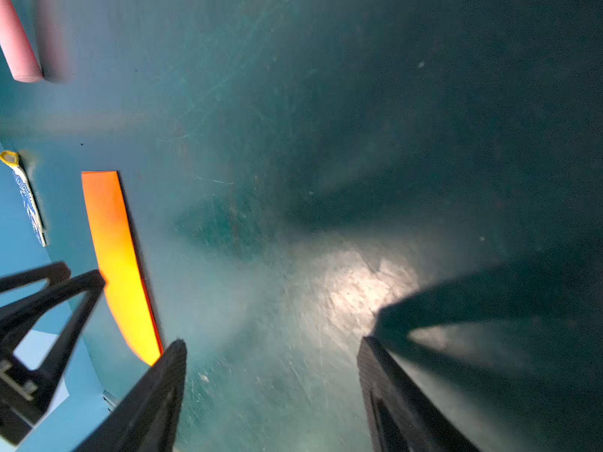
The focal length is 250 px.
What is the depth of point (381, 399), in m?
0.079
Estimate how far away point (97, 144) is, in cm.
22.8
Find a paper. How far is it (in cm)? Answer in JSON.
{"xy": [120, 266], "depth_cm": 27.4}
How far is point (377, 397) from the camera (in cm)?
8.1
